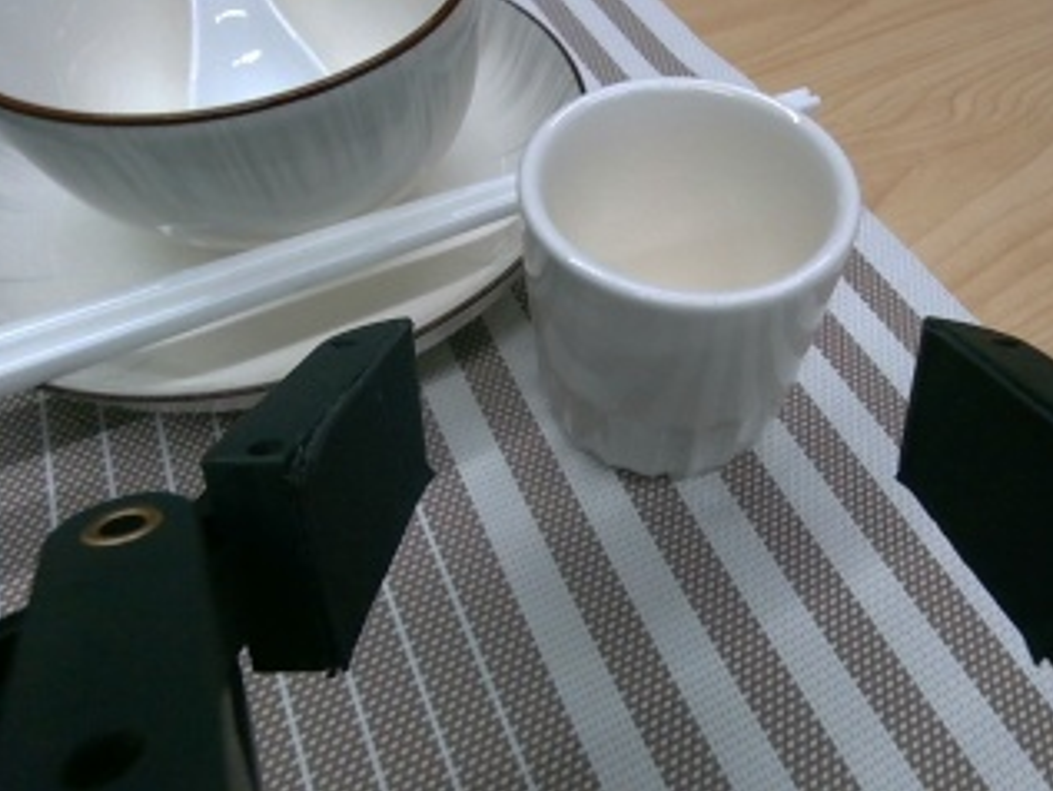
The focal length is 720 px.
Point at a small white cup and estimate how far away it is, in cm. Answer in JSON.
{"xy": [692, 191], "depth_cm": 16.5}
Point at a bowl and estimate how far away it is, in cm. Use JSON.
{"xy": [227, 154], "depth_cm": 13.9}
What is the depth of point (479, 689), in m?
0.150
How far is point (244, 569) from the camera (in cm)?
7.4
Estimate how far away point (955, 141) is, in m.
0.255
